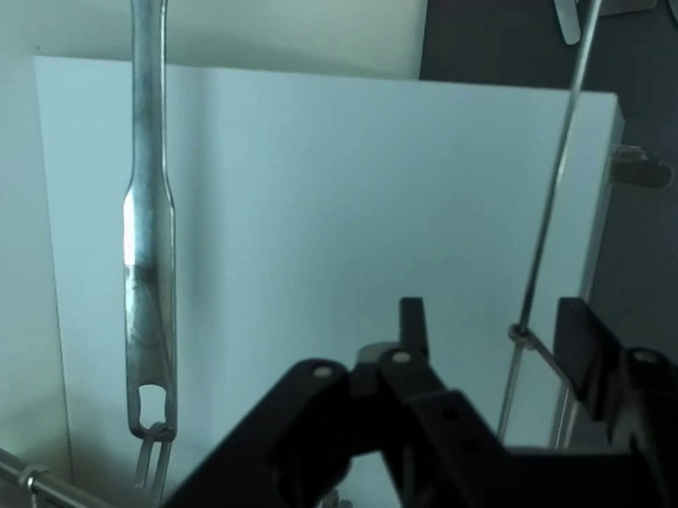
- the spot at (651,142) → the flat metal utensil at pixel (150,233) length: 67.1 cm
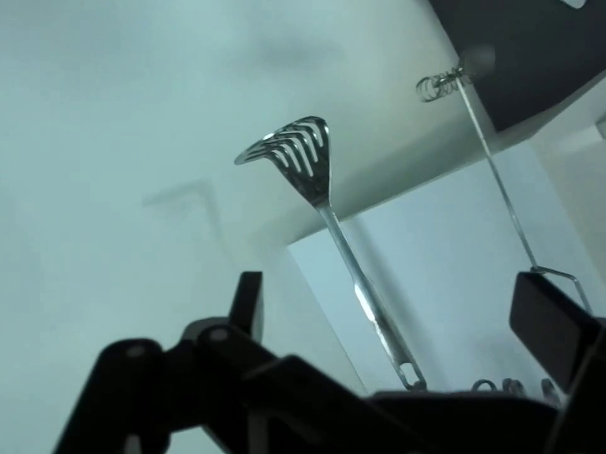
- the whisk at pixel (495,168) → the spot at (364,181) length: 35.3 cm
